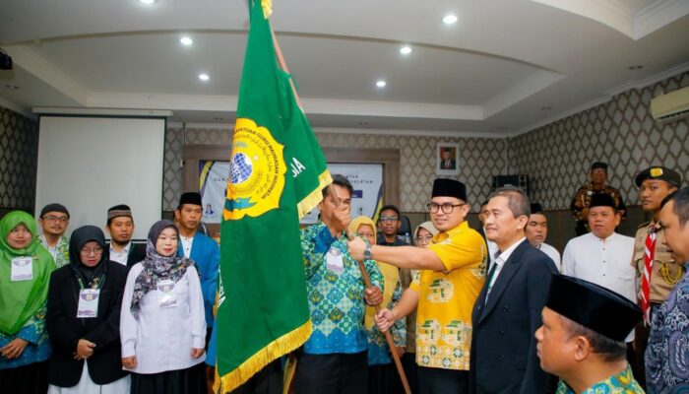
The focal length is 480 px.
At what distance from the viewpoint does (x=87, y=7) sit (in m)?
3.86

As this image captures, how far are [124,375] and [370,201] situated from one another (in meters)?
5.27

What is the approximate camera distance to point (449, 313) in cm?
228

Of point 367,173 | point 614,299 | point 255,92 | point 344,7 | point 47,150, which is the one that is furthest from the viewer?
point 367,173

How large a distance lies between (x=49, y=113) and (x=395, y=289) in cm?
569

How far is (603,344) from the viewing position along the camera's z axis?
1.34m

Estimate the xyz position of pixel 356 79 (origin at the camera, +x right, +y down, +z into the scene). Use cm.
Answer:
(15, -147, 592)

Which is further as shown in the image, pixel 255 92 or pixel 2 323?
pixel 2 323

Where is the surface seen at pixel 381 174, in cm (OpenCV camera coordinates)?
(61, -36, 781)

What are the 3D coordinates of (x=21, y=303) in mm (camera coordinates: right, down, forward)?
(-2142, 707, 3146)

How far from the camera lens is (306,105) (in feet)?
22.2

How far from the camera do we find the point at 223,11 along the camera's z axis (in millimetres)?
3875

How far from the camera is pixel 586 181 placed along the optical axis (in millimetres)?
6270

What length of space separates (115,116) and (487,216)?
19.7ft

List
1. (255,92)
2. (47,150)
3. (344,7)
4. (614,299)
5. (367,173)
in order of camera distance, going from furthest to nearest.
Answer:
(367,173) → (47,150) → (344,7) → (255,92) → (614,299)

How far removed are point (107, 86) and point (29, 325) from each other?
3.98 metres

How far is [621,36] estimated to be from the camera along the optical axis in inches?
164

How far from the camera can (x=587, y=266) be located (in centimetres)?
403

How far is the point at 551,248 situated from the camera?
4551 mm

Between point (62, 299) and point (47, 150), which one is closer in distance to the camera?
point (62, 299)

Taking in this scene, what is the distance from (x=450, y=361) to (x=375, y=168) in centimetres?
572

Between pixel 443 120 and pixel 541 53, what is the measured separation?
2638mm
